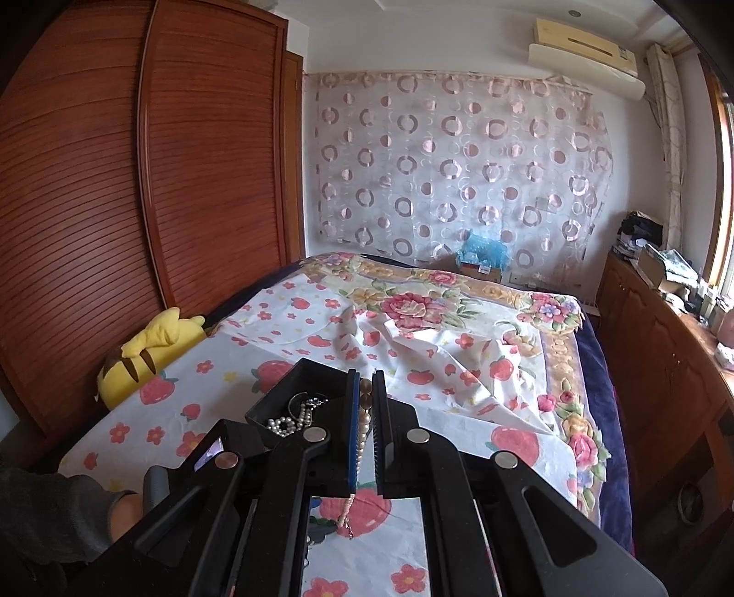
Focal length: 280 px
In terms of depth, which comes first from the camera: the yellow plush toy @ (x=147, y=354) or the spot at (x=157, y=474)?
The spot at (x=157, y=474)

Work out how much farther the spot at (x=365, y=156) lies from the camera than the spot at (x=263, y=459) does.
1816 mm

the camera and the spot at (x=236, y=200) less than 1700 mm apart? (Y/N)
Y

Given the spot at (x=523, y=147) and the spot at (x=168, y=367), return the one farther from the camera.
The spot at (x=523, y=147)

